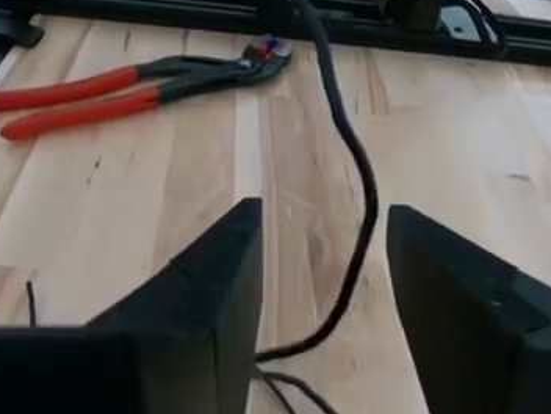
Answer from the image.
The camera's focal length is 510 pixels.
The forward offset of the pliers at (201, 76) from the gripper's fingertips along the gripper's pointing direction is 29cm.
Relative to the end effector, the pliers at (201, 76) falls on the left.
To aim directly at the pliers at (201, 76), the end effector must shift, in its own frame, down.
